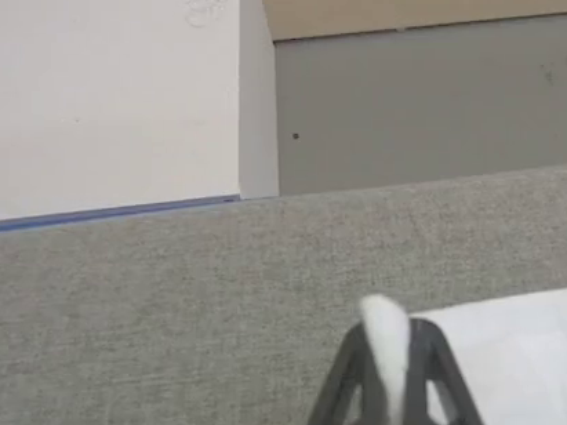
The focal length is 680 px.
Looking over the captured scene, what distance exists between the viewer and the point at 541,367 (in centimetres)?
14.4

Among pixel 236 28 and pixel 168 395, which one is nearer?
pixel 168 395

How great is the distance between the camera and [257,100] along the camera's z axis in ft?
1.90

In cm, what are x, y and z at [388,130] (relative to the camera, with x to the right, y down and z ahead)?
(10.0, -7.8, 65.4)

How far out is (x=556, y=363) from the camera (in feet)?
0.47

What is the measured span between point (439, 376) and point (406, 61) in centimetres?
63.5

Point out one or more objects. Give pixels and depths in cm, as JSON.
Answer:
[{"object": "white box", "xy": [97, 72], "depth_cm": 53.0}]

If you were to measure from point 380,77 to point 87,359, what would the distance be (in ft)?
1.89

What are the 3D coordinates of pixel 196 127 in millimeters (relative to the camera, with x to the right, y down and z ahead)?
(-59, -57, 486)

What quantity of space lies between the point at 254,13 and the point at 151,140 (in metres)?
0.19

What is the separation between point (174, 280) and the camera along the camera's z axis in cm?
16.9

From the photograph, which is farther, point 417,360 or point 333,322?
point 333,322

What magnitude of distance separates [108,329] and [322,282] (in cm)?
5.1

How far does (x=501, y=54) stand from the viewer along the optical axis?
683 millimetres

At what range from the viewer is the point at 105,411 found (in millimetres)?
146

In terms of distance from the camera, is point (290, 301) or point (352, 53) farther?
point (352, 53)

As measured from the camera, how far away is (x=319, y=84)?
0.70m

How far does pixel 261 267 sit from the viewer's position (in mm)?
166
